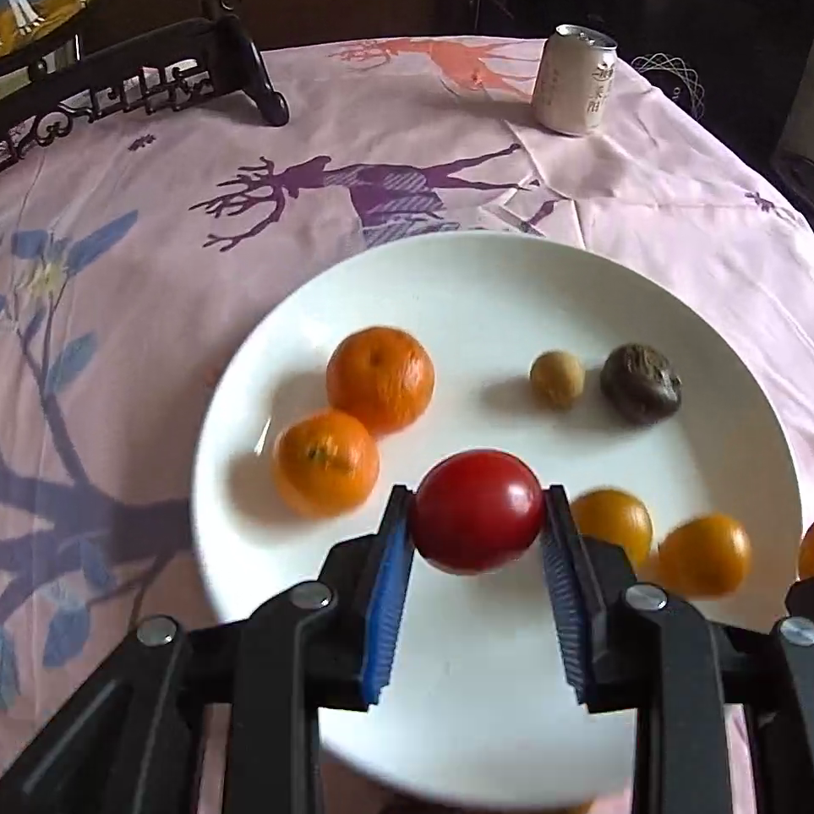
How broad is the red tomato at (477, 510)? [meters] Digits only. 0.030
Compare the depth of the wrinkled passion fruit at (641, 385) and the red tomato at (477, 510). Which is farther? wrinkled passion fruit
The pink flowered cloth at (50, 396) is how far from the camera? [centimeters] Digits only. 20.5
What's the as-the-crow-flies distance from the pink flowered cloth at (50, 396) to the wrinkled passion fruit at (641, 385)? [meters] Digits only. 0.300
